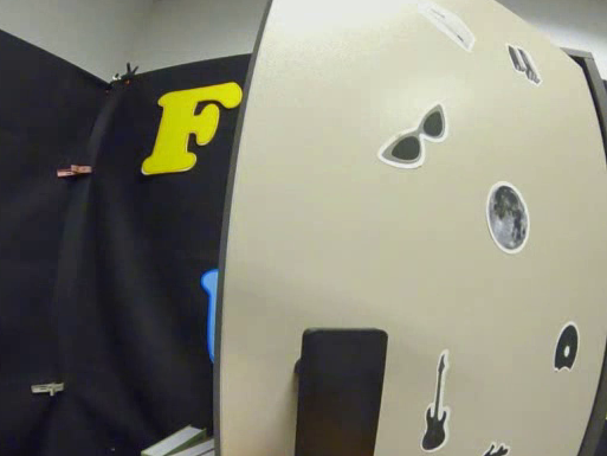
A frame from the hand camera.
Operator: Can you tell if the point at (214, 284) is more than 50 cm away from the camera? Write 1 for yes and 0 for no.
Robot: 1
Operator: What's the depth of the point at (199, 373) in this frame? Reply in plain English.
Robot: From the lens, the point at (199, 373) is about 85.7 cm away.
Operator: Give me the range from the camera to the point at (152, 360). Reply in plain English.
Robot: The point at (152, 360) is at a depth of 89.0 cm.
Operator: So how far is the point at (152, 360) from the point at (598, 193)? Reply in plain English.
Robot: Between the point at (152, 360) and the point at (598, 193), the distance is 99.3 cm.
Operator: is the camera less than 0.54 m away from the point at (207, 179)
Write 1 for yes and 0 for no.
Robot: 0
